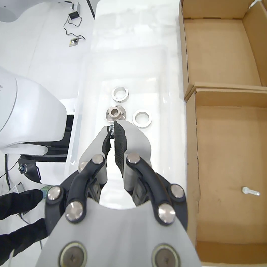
point x=60, y=59/point x=223, y=41 closer to camera ... point x=223, y=41
depth at point x=46, y=163 ... 69.8 centimetres
point x=83, y=6 depth value ... 142.5 centimetres
point x=86, y=44 depth value ... 123.3 centimetres
foreground pick, point x=104, y=198 vs point x=102, y=150 ... point x=102, y=150
distance between point x=46, y=163 and point x=104, y=198 ... 61.5 centimetres
est. distance point x=86, y=44 to point x=60, y=59 ... 35.2 centimetres
